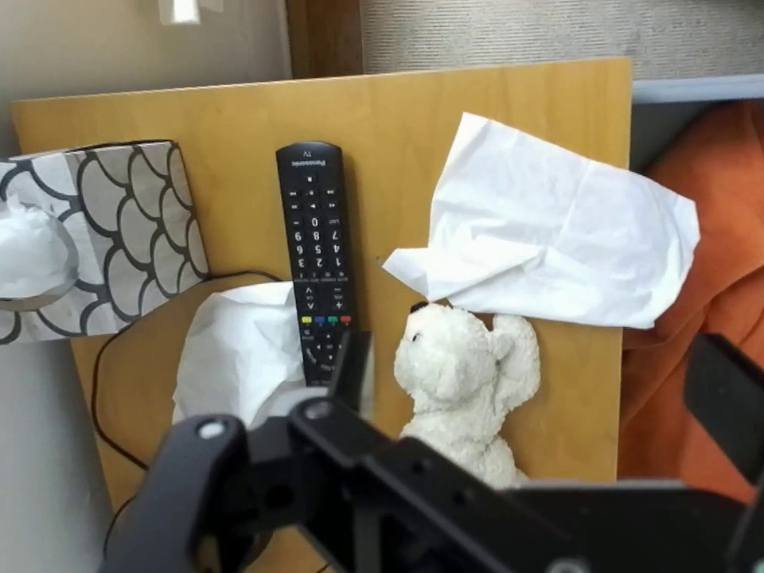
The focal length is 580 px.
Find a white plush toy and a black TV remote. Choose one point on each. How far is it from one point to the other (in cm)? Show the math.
White plush toy: pixel (467, 367), depth ≈ 41.8 cm
Black TV remote: pixel (312, 184), depth ≈ 43.9 cm
Offset in the image plane ≈ 17.7 cm
Depth offset = 43.9 − 41.8 = 2.1 cm
Total distance = √(offset in the image plane² + depth offset²) = √(17.7² + 2.1²) = 17.8 cm
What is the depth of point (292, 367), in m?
0.479
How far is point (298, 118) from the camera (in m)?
0.449
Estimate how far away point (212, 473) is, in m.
0.094
